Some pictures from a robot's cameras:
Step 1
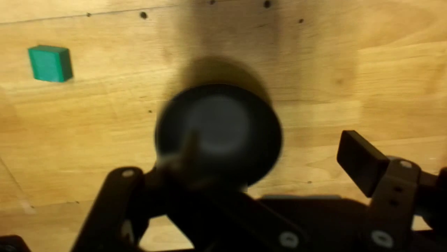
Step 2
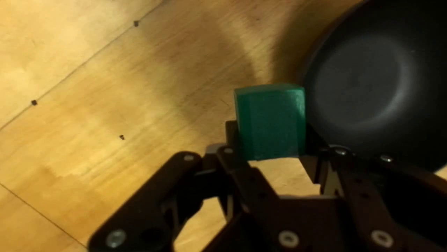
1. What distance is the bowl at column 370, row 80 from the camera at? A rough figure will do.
0.23 meters
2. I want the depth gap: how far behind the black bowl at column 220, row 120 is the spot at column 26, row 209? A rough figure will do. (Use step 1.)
0.09 meters
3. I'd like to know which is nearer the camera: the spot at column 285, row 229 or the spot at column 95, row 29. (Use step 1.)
the spot at column 285, row 229
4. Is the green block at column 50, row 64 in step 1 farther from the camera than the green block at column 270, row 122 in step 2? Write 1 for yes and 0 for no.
1
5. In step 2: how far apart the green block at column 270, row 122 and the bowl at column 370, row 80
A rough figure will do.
0.15 meters
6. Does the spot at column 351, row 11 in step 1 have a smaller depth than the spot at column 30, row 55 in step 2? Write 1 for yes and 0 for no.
0
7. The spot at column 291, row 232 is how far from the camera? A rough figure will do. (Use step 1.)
0.07 meters
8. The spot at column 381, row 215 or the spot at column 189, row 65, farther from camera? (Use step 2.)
the spot at column 189, row 65
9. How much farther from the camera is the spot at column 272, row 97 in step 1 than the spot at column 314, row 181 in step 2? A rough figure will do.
0.22 meters
